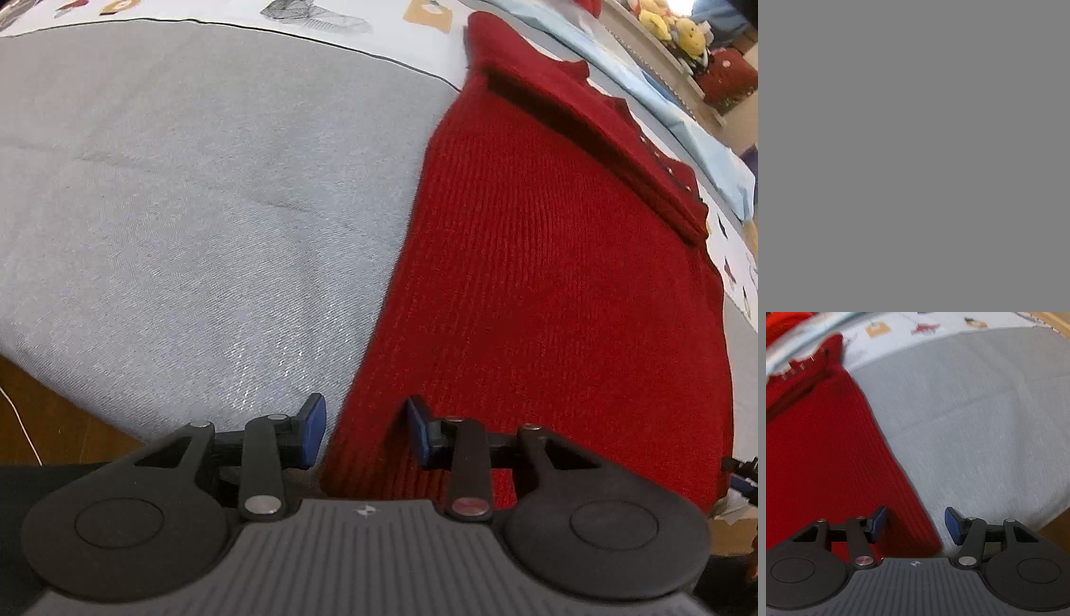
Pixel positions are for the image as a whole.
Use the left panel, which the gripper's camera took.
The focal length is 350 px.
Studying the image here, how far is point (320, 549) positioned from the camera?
0.049m

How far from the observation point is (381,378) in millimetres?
171

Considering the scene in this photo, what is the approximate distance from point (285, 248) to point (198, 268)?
0.049 metres

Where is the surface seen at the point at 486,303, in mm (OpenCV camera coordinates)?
(69, -7, 201)

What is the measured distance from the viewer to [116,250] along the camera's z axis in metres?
0.163

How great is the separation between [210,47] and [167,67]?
4.4 cm

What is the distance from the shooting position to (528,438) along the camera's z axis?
0.089 metres

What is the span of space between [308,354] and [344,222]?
0.081 m

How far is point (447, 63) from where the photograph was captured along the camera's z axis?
29.6cm

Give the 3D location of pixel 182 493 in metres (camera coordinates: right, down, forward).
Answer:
(-0.038, 0.036, 0.058)

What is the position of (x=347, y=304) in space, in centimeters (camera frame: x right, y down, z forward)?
(-1.1, -0.6, 18.9)

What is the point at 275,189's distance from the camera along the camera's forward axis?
19.9 centimetres

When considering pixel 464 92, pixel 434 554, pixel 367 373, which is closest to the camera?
pixel 434 554

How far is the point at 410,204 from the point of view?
222mm

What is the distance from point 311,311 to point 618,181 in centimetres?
36.2

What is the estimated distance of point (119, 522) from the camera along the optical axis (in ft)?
0.146

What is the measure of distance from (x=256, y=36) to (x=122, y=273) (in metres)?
0.252

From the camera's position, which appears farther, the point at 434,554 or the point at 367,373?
the point at 367,373

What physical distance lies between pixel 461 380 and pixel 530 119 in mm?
276

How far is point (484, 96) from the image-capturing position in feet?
0.900

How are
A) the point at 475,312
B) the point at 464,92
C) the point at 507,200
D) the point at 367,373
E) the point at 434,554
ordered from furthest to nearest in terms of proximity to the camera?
the point at 464,92
the point at 507,200
the point at 475,312
the point at 367,373
the point at 434,554

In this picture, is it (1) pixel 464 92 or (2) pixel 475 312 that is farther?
(1) pixel 464 92

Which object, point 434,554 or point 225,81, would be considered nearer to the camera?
point 434,554
